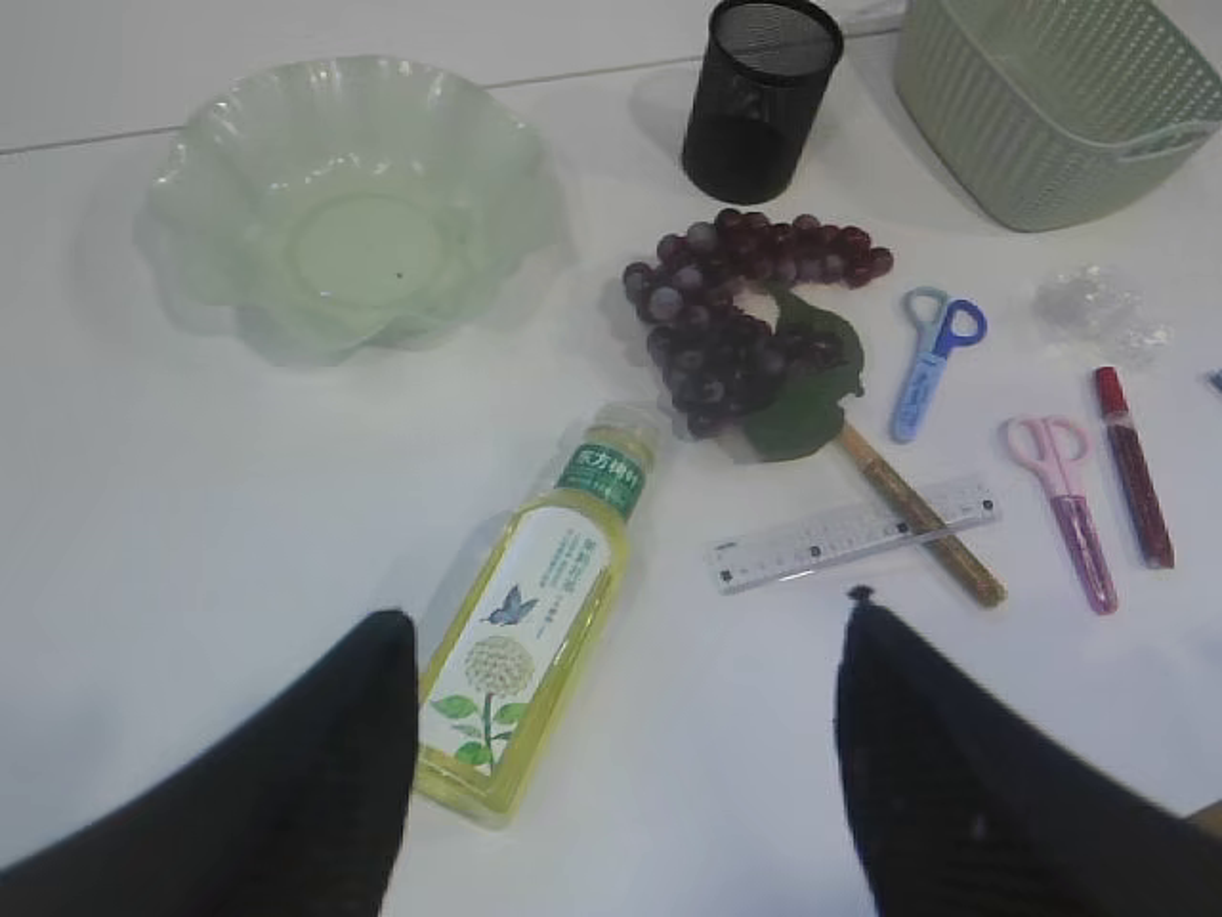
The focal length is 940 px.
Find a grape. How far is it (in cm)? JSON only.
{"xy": [663, 306], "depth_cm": 51.2}
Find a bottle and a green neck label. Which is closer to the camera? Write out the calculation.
Bottle: at (499, 679), depth ~ 39.0 cm
Green neck label: at (600, 469), depth ~ 45.9 cm
Comparison: 39.0 < 45.9
Closer: bottle
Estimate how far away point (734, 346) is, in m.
0.51
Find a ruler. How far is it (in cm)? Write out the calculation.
Pixel: (850, 533)
Edge pixels: (844, 507), (859, 559)
Size in the image = sqrt((859 - 844)**2 + (559 - 507)**2) = 54 px
Actual size ~ 2.9 cm
Distance from the camera = focal length * actual size / size in the image = 940 * 2.9 / 54 = 50.5 cm
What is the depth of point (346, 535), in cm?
48.1
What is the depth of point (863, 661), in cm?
10.9
